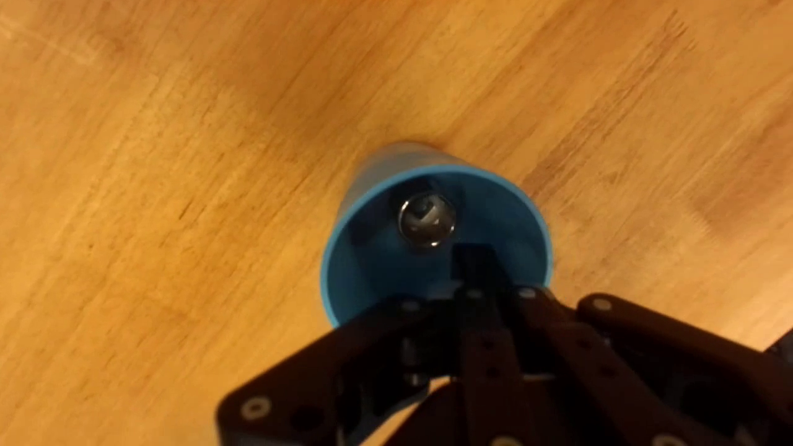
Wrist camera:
<question>Not the length, the width: how wide is the silver block seen at x=427, y=220? No need to be exact.</question>
<answer>about 3 cm</answer>
